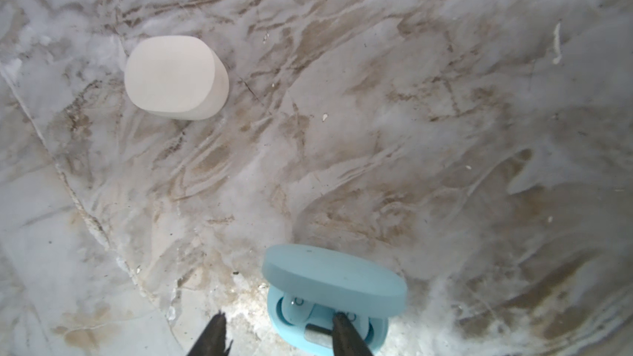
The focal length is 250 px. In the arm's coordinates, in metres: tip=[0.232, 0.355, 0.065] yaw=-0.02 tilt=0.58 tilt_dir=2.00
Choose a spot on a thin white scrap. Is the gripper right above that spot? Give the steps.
Thin white scrap: at (556, 44)
Going straight down, the gripper lands at: (297, 298)
Error right in the picture ≈ 0.120 m
Error up in the picture ≈ 0.114 m
Picture right, in the arm's axes = (cos(yaw), sin(yaw)) = (cos(-0.02), sin(-0.02)) = (1.000, -0.020)
Picture up, in the arm's axes = (-sin(yaw), cos(yaw)) = (0.020, 1.000)
Move = error right * picture right + error up * picture up = 0.120 * (1.000, -0.020) + 0.114 * (0.020, 1.000) = (0.122, 0.112) m
Goal = tip + move = (0.232, 0.355) + (0.122, 0.112) = (0.354, 0.467) m
Distance to move = sqrt(0.122^2 + 0.112^2) = 0.166 m
Lined up (within 0.02 m)? 0.166 >= 0.02, so no
